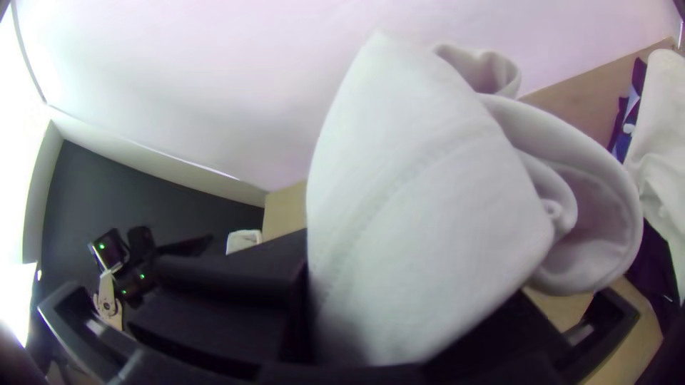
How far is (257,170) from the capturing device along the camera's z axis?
0.990m

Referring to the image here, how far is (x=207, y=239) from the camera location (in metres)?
0.363

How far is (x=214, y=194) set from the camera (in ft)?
5.092

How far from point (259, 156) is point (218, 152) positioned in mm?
174

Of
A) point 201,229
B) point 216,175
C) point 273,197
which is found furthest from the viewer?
point 201,229

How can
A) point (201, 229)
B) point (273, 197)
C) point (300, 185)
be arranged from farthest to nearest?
point (201, 229)
point (273, 197)
point (300, 185)

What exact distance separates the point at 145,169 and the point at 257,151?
1.018 meters

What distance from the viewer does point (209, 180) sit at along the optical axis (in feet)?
4.111

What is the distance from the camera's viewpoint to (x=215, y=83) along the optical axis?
1.642 feet

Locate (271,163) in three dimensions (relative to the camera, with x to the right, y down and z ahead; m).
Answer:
(-0.273, 0.000, 0.909)

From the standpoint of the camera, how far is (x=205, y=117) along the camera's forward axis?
633mm

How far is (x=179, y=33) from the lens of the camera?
1.158 ft

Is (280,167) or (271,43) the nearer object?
(271,43)

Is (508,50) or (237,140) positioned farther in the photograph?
(237,140)

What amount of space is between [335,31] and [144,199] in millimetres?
1571

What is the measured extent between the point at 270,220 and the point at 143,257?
1.673ft

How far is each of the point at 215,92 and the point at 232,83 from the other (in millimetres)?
67

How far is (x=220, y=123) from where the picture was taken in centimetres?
66.2

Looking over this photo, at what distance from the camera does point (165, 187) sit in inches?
52.06

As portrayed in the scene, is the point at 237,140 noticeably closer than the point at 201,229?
Yes

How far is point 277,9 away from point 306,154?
1.738 feet

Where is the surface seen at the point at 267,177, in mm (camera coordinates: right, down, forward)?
(-334, 60, 1046)

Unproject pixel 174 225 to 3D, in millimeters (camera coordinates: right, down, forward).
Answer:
(-1088, 402, 1273)
